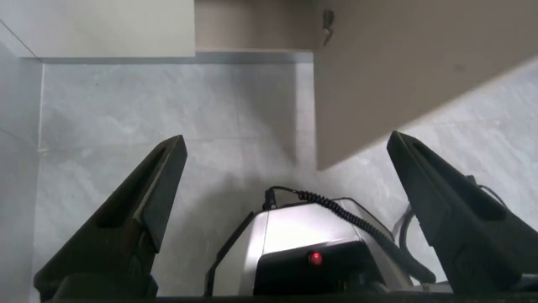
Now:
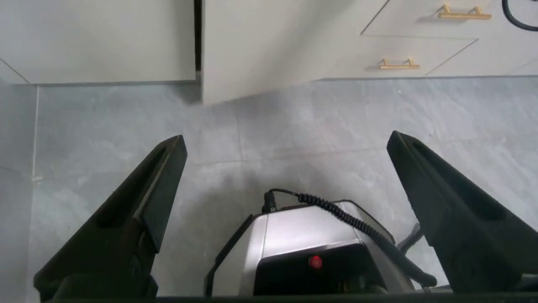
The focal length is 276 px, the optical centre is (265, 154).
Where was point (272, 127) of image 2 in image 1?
[270, 106]
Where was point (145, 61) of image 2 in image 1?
[147, 35]
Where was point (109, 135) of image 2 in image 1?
[112, 111]
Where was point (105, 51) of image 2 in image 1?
[109, 23]
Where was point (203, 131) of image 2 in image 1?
[203, 108]
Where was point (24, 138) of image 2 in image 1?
[31, 110]
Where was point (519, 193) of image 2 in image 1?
[512, 173]
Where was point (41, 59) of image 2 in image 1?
[47, 30]
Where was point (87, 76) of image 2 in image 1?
[90, 50]
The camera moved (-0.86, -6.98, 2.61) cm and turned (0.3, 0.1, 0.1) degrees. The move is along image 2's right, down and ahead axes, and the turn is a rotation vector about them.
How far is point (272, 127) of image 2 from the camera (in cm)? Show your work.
Match in image 1: (270, 106)
Lens distortion: small
Corrected for the turn = (270, 106) rotated by (-0.3, -0.1, -0.1) degrees = (269, 107)
Shift in y = 107 - 127 = -20 px
Pixels from centre = 107 - 154 = -47 px
Depth = (focal length · move down - pixels from centre · move ahead) / shift = (276 · (-6.98) - (-47) · 2.61) / (-20) = (-1926.48 - (-122.67)) / (-20) = -1803.81 / (-20) = 90.2 cm
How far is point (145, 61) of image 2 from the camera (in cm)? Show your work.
Match in image 1: (147, 35)
Lens distortion: small
Corrected for the turn = (147, 35) rotated by (-0.3, -0.1, -0.1) degrees = (146, 37)
Shift in y = 37 - 61 = -24 px
Pixels from centre = 37 - 154 = -117 px
Depth = (focal length · move down - pixels from centre · move ahead) / shift = (276 · (-6.98) - (-117) · 2.61) / (-24) = (-1926.48 - (-305.37)) / (-24) = -1621.11 / (-24) = 67.5 cm
